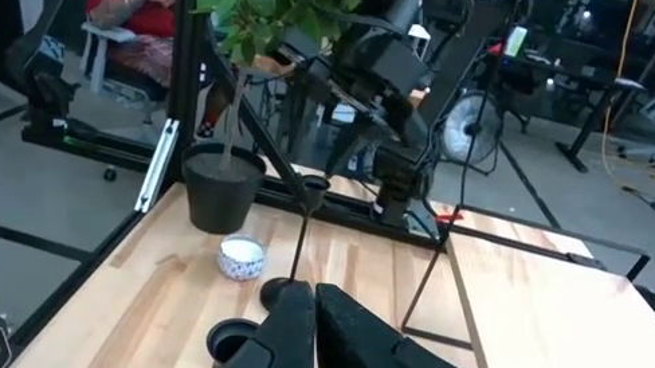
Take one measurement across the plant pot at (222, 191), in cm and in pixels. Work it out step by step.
True size ≈ 9.8 cm
Edge pixels: (187, 189), (258, 189)
Size in the image = 258 − 187 = 71 px
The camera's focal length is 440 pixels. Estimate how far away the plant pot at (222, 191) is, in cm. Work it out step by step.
Depth = focal length × true size ÷ size in the image = 440 × 9.8 ÷ 71 = 60.7 cm
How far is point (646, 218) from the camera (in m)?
3.28
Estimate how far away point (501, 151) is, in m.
3.85
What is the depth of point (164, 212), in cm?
65.1
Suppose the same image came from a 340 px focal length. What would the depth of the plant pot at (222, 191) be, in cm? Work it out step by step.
Depth = focal length × true size ÷ size in the image = 340 × 9.8 ÷ 71 = 46.9 cm
